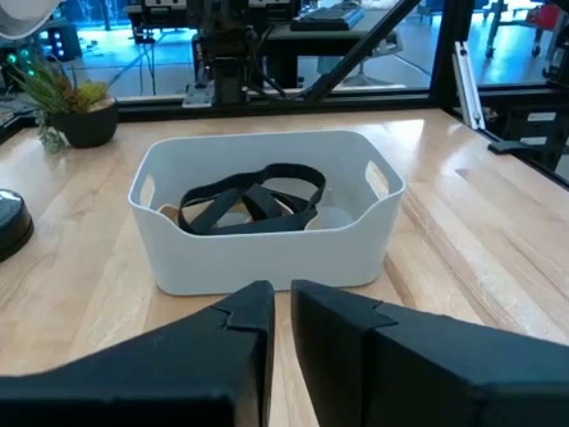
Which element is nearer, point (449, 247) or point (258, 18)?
point (449, 247)

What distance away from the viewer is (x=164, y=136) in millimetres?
630

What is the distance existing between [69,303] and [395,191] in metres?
0.263

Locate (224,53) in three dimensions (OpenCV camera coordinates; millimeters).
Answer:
(-99, -258, 663)

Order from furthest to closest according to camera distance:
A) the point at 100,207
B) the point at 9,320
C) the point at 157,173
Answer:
the point at 100,207 → the point at 157,173 → the point at 9,320

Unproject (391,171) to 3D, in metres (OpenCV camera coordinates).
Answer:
(0.081, -0.032, 0.329)

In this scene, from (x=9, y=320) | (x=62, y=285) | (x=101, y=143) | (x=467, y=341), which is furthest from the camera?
(x=101, y=143)

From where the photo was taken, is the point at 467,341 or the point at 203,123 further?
the point at 203,123

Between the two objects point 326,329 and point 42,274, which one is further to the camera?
point 42,274

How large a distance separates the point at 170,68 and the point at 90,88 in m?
3.164

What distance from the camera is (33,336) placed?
0.886 ft

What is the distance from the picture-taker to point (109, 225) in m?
0.402

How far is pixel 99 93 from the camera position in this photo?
58.1 cm

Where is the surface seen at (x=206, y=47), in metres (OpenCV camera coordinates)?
(-0.126, -0.265, 0.656)

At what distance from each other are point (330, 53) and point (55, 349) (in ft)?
3.473

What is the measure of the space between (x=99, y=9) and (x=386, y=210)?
4649 mm

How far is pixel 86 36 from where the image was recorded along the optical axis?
4.053 meters

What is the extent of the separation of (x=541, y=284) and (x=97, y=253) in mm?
365

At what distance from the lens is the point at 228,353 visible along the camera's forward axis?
5.2 cm

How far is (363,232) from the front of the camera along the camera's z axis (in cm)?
29.6

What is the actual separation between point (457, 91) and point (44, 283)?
26.49 inches

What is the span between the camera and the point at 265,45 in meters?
1.167

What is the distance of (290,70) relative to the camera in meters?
1.213
